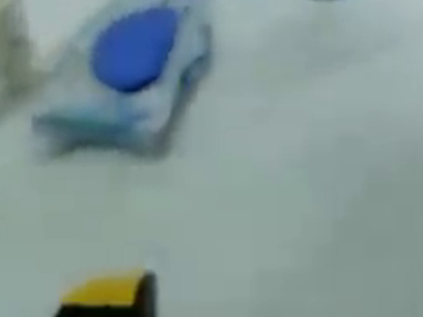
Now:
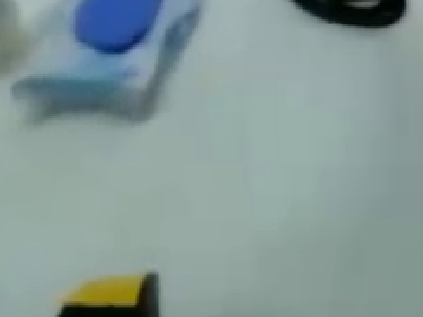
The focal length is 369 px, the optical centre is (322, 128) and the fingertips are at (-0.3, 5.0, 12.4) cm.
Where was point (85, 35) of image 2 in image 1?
[100, 73]
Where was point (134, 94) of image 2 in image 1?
[148, 136]
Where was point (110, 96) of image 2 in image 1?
[124, 137]
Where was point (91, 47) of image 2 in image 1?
[105, 86]
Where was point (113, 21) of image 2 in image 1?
[127, 61]
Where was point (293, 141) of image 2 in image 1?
[302, 181]
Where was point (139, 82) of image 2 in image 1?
[152, 125]
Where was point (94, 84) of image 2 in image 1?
[108, 124]
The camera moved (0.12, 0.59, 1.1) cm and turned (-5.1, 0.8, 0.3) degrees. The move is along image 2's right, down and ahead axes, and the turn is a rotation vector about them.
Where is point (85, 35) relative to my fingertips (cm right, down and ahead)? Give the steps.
In image 1: (100, 73)
Lens distortion: too large to triangulate
Estimated depth ≈ 22.3 cm
Right of the camera ≈ -17.3 cm
Down from the camera ≈ -6.8 cm
From the fingertips = (right, down, depth) − fingertips = (-17.3, -6.8, 22.3) − (-0.3, 5.0, 12.4) = (-17.0, -11.8, 9.9) cm
Would closing now pinch that exact spot? no
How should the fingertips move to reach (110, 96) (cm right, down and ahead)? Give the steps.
In image 1: (124, 137)
Lens distortion: too large to triangulate
Estimated depth ≈ 20.1 cm
Right of the camera ≈ -13.1 cm
Down from the camera ≈ -2.0 cm
From the fingertips = (right, down, depth) − fingertips = (-13.1, -2.0, 20.1) − (-0.3, 5.0, 12.4) = (-12.8, -7.0, 7.7) cm
Would closing now pinch that exact spot? no
